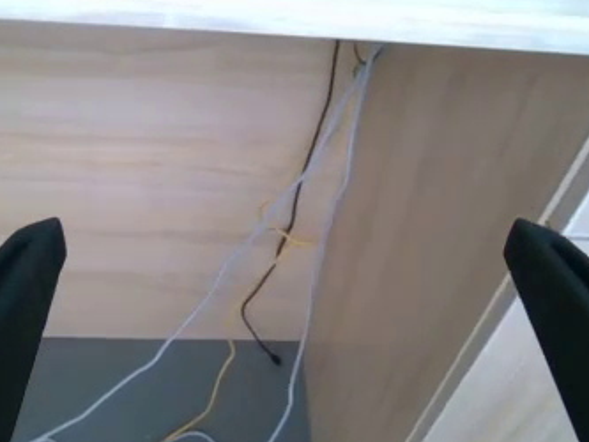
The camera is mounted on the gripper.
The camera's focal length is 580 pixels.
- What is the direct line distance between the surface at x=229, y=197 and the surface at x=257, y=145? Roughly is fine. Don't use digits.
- one hundred fourteen millimetres
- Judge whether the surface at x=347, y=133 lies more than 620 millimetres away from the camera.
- yes
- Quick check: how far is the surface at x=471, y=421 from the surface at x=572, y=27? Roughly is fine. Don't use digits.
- four hundred eighteen millimetres
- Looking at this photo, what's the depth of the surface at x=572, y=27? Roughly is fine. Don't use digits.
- two hundred ninety-three millimetres
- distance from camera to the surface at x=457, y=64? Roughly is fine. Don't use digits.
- five hundred ninety-eight millimetres
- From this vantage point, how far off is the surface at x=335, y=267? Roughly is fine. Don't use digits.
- one thousand twenty-eight millimetres
